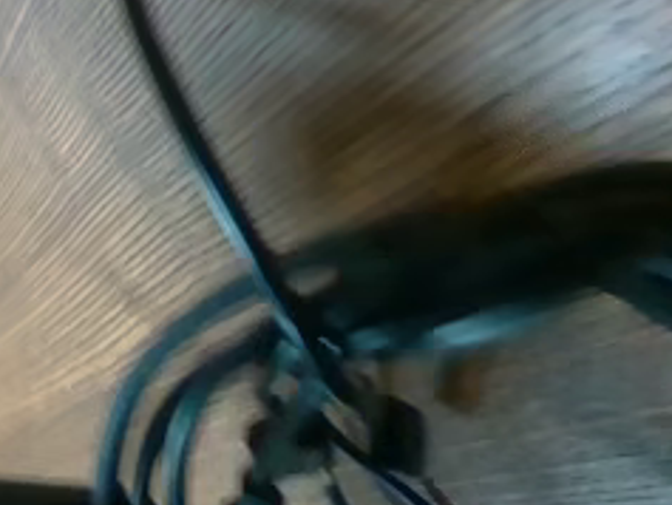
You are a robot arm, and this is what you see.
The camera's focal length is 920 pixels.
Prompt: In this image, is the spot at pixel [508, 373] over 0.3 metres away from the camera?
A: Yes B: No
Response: B

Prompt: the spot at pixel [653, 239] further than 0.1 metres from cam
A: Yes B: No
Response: A

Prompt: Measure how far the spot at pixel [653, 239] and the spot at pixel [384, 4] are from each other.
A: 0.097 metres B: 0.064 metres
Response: B

